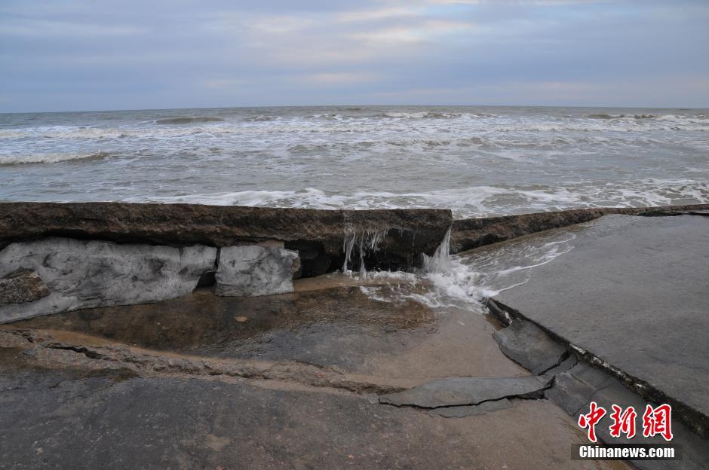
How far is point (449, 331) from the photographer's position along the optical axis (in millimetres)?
3023

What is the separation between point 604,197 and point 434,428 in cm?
550

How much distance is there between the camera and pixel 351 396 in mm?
2275

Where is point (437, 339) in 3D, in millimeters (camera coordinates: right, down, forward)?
(519, 650, 2908)

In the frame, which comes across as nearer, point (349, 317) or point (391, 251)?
point (349, 317)

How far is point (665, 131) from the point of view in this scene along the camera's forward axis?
1909 cm

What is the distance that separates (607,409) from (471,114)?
1066 inches

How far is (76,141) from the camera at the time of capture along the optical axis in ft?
50.5

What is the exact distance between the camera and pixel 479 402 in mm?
2236

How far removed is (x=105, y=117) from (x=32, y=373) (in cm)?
3072

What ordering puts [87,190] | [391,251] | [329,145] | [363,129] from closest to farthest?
[391,251], [87,190], [329,145], [363,129]

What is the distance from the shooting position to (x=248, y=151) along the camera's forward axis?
11.9 metres

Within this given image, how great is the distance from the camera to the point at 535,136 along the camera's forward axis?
15.8m

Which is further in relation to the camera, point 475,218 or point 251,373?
point 475,218

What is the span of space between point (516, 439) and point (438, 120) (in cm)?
2206

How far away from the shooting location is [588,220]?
4.68m

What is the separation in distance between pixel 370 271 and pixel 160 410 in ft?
7.09

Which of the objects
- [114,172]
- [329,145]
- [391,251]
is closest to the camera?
[391,251]

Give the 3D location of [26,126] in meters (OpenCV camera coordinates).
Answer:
(-15.93, -5.30, 22.70)

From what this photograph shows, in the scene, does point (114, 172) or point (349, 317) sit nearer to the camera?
point (349, 317)

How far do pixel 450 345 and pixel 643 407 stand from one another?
3.43 feet

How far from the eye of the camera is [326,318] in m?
3.13

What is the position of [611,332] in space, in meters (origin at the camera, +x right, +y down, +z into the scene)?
(1.41, 0.53, 2.56)
